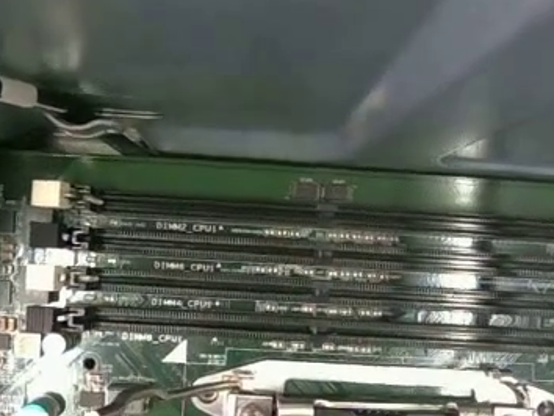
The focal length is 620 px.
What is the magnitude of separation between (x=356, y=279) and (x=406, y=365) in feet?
0.091

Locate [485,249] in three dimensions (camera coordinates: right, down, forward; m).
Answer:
(0.058, 0.012, 0.174)

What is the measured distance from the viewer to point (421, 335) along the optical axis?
0.561 ft

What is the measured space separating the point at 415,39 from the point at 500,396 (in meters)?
0.117

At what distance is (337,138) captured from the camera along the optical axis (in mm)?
157

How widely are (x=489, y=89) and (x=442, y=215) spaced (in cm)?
7.0

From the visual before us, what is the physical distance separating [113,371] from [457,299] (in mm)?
97

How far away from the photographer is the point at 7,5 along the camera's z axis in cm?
9.0

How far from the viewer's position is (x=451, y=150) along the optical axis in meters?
0.155

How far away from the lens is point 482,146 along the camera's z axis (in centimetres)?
15.1

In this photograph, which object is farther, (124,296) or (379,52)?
(124,296)

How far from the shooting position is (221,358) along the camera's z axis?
0.166 meters

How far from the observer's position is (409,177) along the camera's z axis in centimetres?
17.5

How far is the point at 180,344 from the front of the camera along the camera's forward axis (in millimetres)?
166

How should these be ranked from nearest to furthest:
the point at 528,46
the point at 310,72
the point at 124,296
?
the point at 528,46, the point at 310,72, the point at 124,296

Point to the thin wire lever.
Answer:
[155,393]

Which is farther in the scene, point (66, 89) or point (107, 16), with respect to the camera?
point (66, 89)

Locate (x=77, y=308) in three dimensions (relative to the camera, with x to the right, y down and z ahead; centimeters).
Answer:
(-5.0, 2.5, 15.2)
